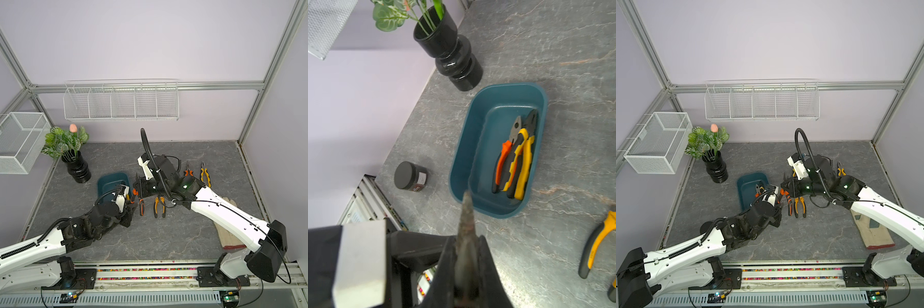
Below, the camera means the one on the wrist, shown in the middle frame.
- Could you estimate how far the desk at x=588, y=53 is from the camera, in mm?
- It's roughly 350 millimetres from the lens.
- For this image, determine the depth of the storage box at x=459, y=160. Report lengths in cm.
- About 37.6 centimetres from the camera.
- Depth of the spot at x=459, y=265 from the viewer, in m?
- 0.071 metres from the camera.
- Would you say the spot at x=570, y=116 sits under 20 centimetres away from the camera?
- no
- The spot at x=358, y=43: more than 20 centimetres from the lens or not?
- yes
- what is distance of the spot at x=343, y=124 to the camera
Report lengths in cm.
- I'd say 54.8 centimetres.
